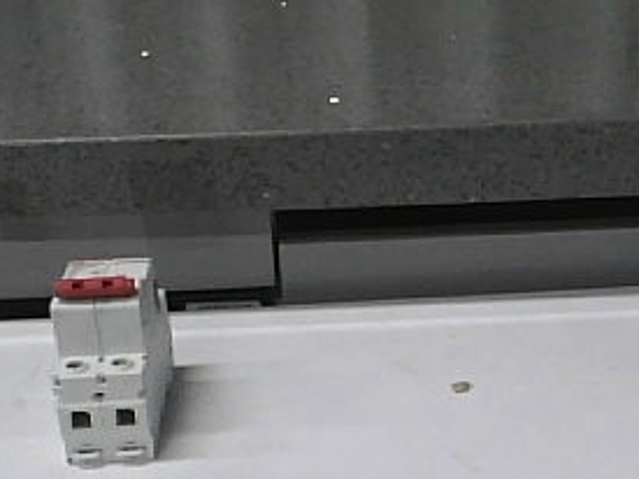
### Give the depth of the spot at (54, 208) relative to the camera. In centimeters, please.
About 55.4 cm from the camera.

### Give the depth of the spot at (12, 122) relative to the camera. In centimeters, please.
About 57.3 cm from the camera.

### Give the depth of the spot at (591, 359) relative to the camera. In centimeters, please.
About 52.2 cm from the camera.

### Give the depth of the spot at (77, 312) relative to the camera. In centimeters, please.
About 45.1 cm from the camera.

